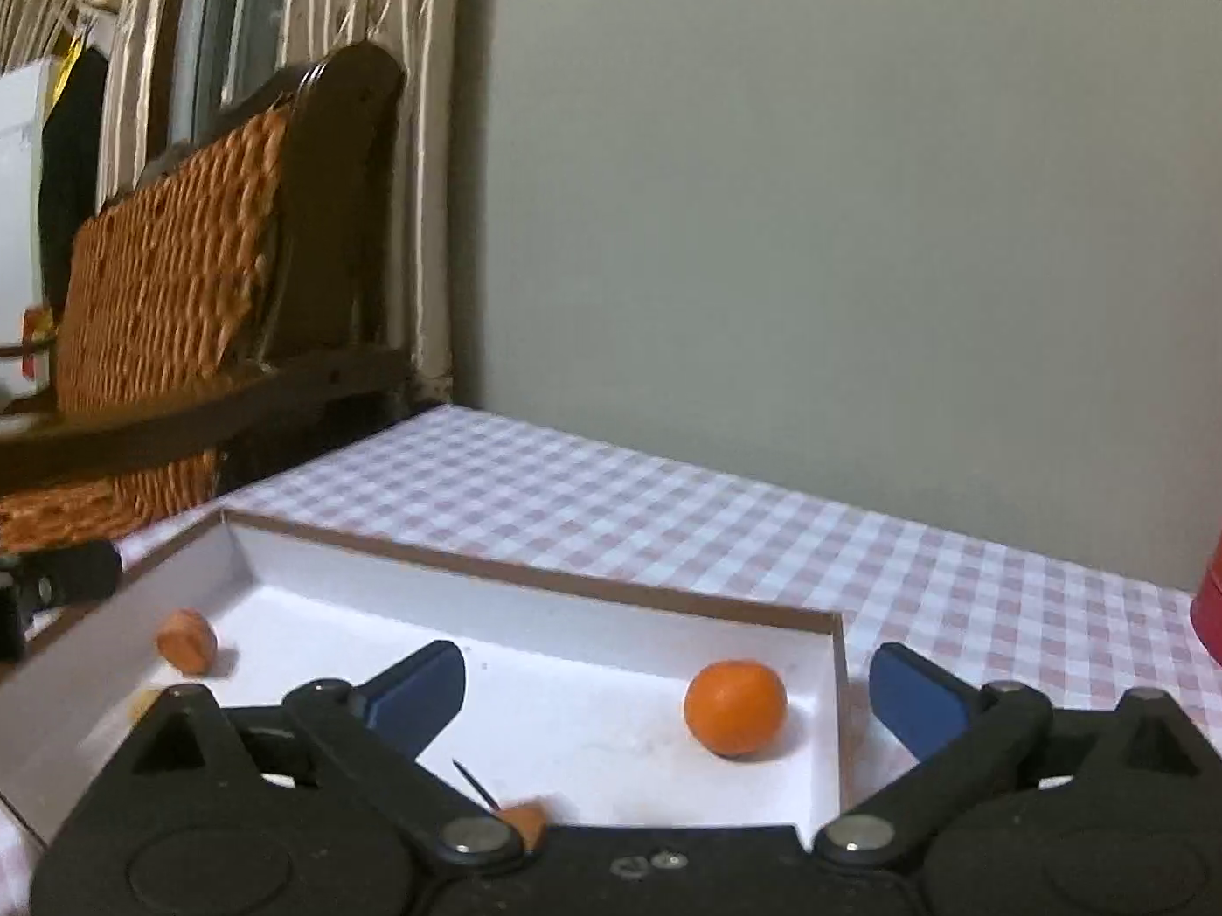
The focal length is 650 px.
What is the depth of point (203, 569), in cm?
28.3
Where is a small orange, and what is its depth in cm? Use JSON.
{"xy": [737, 703], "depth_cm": 22.7}
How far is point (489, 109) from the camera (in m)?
0.575
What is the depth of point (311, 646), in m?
0.274
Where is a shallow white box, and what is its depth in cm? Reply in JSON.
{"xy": [581, 667], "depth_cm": 28.0}
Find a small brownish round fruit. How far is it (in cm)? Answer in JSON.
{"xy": [188, 643], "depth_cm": 23.0}
